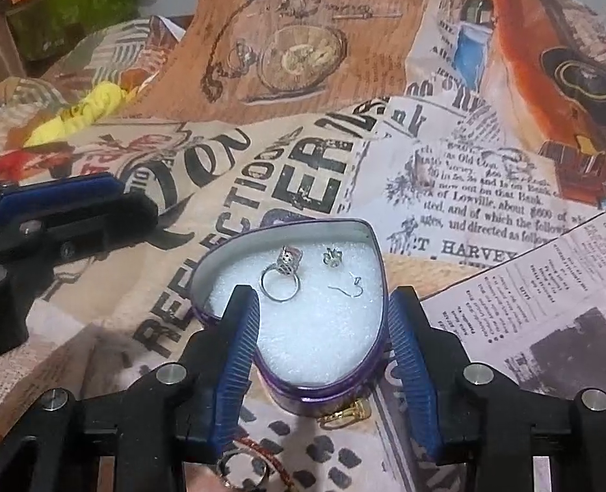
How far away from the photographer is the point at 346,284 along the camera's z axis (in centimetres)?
20.0

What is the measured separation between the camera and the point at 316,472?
0.521 feet

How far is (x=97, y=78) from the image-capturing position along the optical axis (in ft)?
2.805

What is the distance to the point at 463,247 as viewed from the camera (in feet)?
0.753

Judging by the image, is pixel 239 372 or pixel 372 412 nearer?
pixel 239 372

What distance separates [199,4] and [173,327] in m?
0.621

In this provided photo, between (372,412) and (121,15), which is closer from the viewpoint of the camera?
(372,412)

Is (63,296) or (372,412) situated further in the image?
(63,296)

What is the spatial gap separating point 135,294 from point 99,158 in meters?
0.172

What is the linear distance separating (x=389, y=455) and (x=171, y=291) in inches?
5.73

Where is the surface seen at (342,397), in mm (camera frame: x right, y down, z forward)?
(17, 67, 167)

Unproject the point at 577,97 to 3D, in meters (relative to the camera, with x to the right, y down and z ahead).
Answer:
(0.384, -0.197, 0.438)

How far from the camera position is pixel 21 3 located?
41.48 inches

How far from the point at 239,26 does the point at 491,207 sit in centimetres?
46.4

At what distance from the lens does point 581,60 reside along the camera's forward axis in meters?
0.449

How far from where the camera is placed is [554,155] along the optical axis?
1.326ft

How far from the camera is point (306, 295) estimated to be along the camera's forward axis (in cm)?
20.0

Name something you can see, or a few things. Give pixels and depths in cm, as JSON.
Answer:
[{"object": "purple heart-shaped tin", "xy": [331, 390], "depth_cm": 16.0}]
